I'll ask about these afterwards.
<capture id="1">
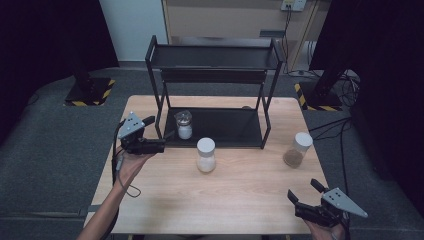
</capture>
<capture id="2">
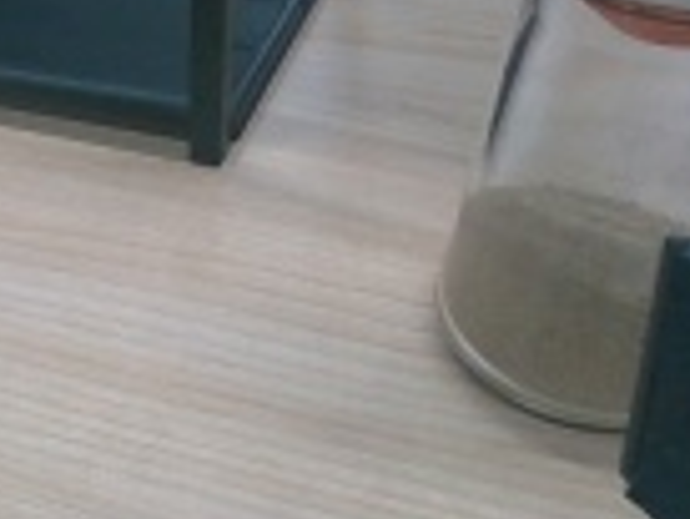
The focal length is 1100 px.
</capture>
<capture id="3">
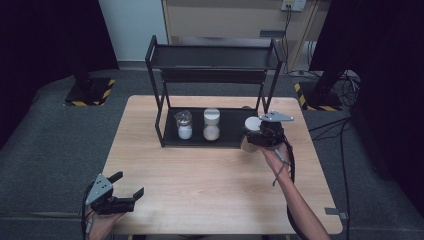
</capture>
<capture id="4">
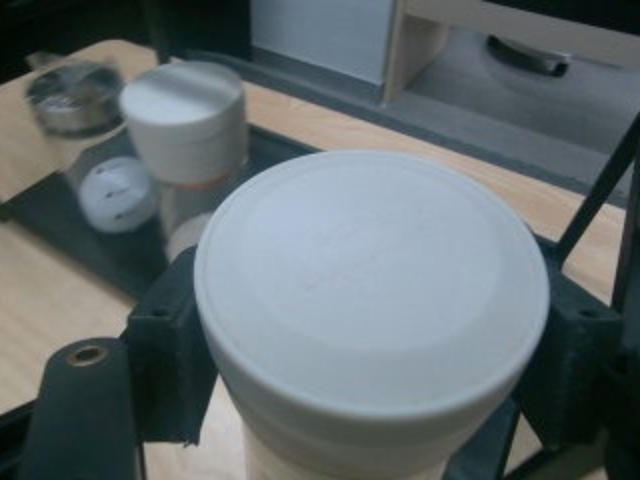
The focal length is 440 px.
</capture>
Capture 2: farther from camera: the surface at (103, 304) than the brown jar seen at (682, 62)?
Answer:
yes
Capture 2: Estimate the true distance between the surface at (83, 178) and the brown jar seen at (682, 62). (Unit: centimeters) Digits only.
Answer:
18.4
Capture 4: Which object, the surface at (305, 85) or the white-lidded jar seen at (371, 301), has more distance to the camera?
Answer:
surface at (305, 85)
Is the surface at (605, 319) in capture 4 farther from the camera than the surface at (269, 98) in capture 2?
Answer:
no
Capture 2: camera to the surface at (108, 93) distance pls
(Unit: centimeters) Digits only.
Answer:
35.8
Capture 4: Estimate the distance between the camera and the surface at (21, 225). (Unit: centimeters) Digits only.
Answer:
35.3
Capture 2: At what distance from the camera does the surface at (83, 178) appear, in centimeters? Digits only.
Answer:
34.1
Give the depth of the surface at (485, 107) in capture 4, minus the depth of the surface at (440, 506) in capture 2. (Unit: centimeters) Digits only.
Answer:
148.2
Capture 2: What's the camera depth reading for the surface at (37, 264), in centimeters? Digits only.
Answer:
30.6
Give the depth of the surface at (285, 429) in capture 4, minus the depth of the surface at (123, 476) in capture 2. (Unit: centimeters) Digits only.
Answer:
-18.6
